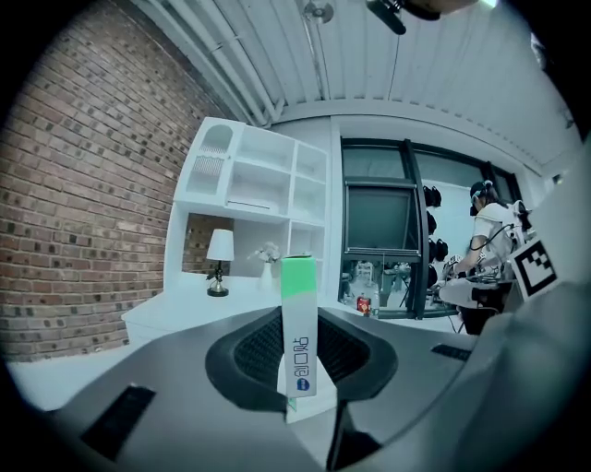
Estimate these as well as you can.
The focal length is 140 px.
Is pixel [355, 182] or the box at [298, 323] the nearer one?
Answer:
The box at [298, 323]
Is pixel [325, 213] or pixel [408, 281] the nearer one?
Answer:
Pixel [325, 213]
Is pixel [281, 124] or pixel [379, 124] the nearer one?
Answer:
Pixel [379, 124]
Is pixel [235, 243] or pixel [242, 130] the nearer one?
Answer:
Pixel [242, 130]
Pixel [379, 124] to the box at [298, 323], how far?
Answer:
Roughly 2.1 metres
